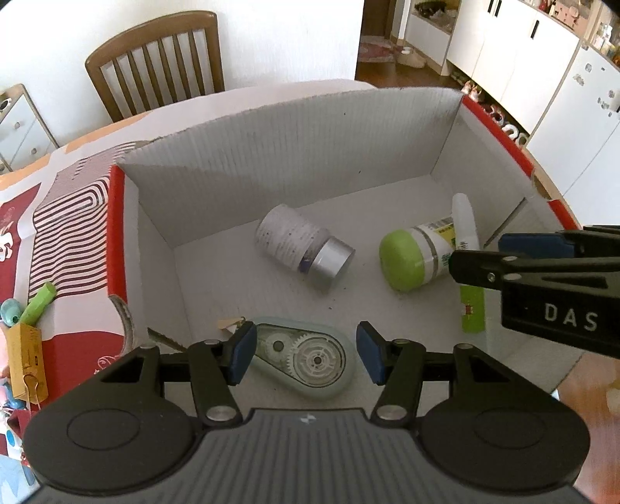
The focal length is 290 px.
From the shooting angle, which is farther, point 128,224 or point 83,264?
point 83,264

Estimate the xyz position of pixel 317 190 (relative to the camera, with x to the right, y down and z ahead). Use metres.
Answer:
(0.010, -0.060, 0.252)

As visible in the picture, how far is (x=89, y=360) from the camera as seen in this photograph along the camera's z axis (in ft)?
0.616

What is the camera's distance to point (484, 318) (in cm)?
18.2

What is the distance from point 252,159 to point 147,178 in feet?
0.249

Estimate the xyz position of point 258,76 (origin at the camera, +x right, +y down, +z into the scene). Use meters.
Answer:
(-0.183, -0.693, 0.940)

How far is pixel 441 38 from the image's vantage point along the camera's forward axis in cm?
166.1

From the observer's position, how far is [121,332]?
0.206 meters

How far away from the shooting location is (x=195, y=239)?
0.243 metres

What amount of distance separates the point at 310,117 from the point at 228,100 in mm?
230

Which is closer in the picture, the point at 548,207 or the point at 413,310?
the point at 548,207

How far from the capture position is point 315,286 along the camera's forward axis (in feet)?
0.746

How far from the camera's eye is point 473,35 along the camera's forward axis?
135.0 centimetres

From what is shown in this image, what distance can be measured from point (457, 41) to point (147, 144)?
8.048 ft

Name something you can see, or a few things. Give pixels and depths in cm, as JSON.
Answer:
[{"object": "silver cap", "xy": [333, 259], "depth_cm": 19.8}, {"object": "pale green correction tape dispenser", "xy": [305, 356], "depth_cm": 18.9}, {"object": "green lid", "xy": [414, 255], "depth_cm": 19.5}]

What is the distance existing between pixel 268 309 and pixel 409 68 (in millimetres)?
2558

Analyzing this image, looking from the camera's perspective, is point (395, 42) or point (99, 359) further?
point (395, 42)

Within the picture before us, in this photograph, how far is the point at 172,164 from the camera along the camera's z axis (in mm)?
171
